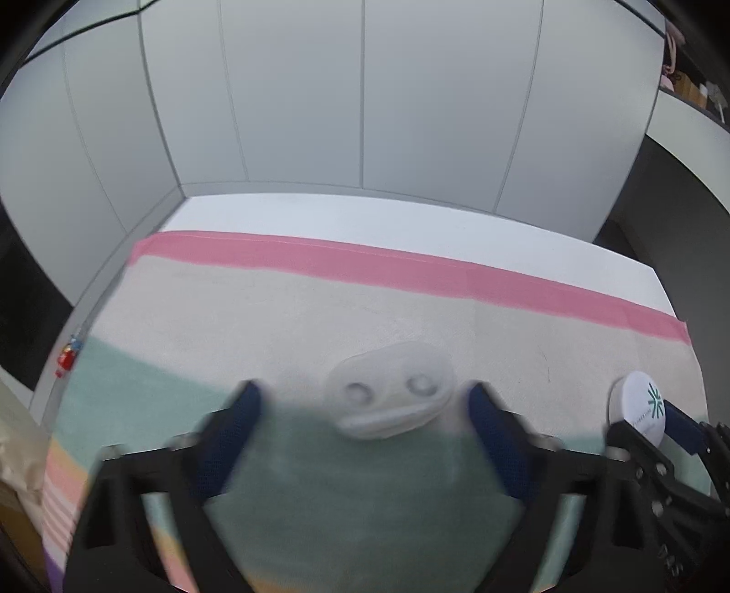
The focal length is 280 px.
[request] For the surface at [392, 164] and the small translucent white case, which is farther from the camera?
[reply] the surface at [392, 164]
